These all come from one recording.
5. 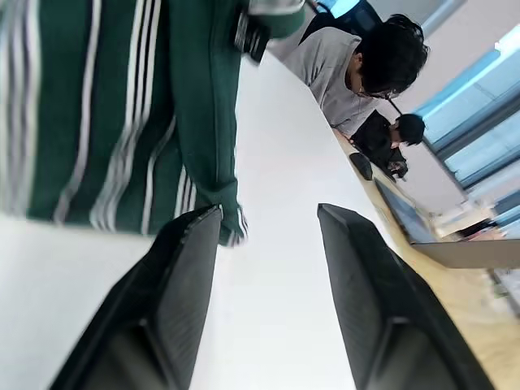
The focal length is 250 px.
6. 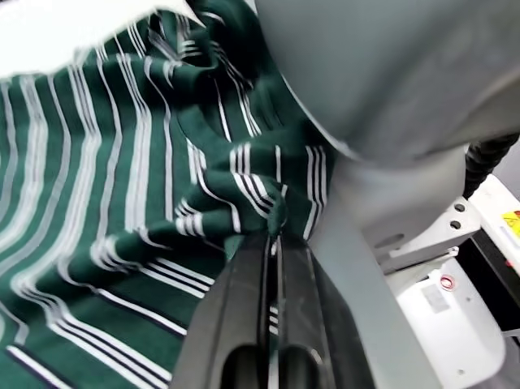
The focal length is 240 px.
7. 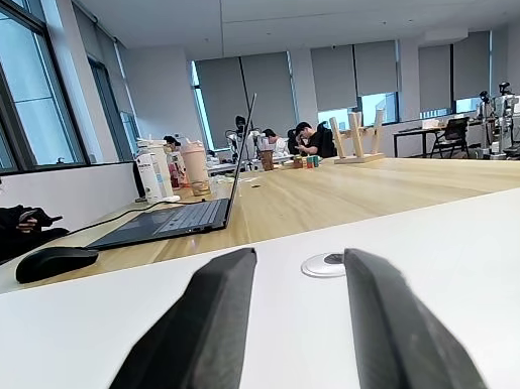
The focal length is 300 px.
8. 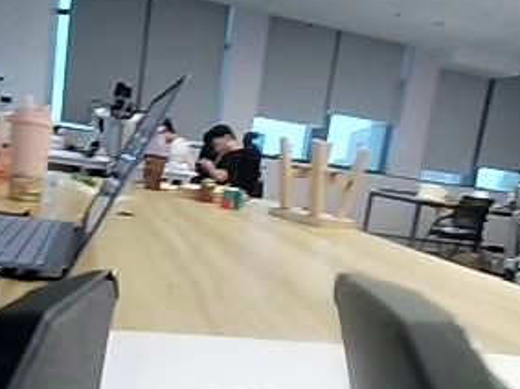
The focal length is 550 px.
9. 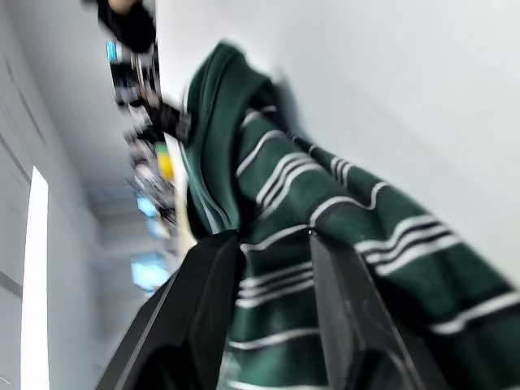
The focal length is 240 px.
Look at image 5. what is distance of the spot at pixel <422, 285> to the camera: 59 mm
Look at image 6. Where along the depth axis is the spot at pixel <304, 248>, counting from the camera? 79 mm
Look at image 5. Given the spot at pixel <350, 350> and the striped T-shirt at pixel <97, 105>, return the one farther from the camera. the striped T-shirt at pixel <97, 105>
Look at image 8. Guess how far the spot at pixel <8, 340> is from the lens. 67 mm
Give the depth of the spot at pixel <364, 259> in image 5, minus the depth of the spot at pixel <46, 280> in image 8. -419 mm
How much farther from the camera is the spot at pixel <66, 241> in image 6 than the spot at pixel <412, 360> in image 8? 72 mm
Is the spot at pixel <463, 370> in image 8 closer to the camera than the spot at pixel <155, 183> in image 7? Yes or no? yes
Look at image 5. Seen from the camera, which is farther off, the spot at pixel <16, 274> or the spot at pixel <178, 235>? the spot at pixel <16, 274>
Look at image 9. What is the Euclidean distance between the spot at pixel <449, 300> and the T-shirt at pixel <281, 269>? 54 mm
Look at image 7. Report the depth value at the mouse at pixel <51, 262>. 432 mm
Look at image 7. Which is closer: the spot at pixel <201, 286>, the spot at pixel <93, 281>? the spot at pixel <201, 286>
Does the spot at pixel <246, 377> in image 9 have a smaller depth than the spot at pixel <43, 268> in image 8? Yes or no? yes
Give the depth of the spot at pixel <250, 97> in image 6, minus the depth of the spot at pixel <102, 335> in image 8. 55 mm
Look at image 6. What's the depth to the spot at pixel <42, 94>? 167 mm
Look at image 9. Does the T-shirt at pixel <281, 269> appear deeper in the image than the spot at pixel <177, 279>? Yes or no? yes
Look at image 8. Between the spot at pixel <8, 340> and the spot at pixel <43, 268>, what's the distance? 464 mm
